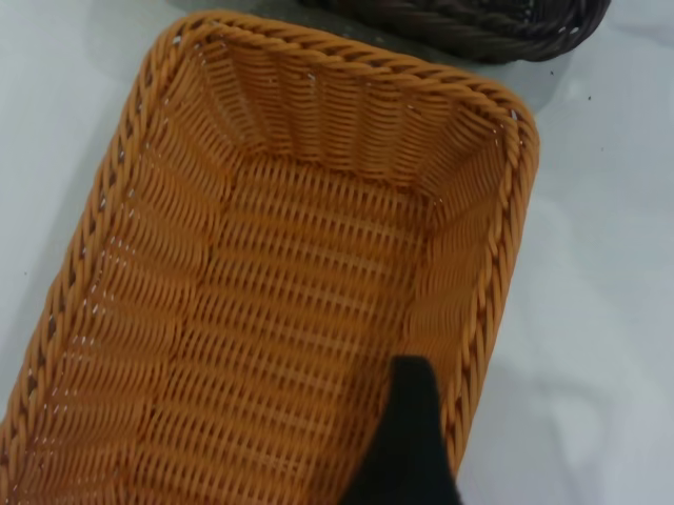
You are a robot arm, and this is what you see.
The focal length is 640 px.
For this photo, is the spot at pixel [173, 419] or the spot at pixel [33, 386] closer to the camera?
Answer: The spot at pixel [33, 386]
